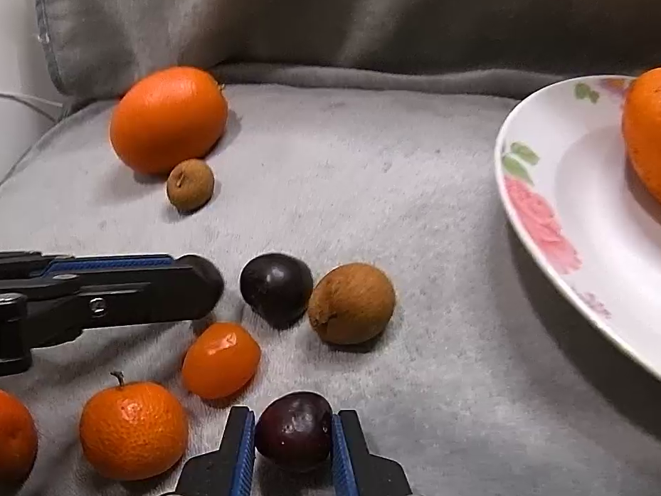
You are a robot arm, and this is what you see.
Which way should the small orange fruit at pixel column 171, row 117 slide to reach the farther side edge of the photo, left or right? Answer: right
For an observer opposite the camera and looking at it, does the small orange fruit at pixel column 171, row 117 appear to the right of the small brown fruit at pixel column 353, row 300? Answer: yes
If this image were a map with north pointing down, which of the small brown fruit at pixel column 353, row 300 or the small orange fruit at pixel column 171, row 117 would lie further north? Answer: the small brown fruit
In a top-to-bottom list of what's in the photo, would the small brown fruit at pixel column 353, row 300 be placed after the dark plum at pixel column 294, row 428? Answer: no
